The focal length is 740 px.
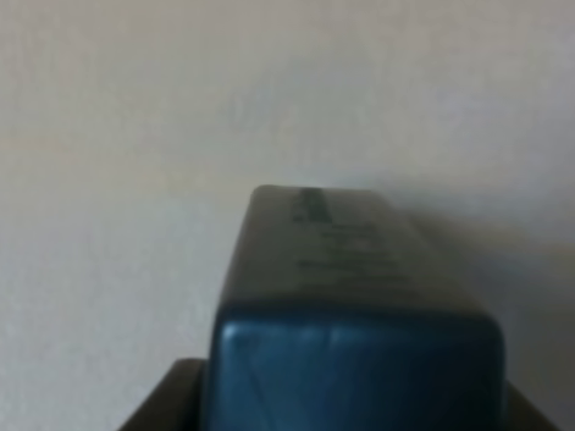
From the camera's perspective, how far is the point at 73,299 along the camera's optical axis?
10.36 inches

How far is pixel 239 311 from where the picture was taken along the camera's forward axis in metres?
0.08

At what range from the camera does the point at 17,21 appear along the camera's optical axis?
24.4 centimetres

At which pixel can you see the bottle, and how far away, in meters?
(354,298), 0.083 meters

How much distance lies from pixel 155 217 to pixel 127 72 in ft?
0.16

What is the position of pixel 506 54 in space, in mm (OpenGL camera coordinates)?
(72, 53, -244)

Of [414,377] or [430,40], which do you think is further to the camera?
[430,40]

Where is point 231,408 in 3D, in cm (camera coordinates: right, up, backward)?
(-0.6, -2.1, -7.9)

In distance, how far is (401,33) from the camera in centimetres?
24.3

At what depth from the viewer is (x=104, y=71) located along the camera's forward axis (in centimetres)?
24.7

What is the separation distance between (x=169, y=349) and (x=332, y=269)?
0.18 meters

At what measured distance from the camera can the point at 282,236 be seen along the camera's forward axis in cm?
12.0

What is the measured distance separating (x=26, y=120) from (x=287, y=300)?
7.68 inches

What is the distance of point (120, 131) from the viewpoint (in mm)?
251

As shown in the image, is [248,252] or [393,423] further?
[248,252]

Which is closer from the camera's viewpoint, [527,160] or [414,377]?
[414,377]

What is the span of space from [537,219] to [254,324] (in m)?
0.20

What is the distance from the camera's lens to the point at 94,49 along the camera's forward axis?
0.25m
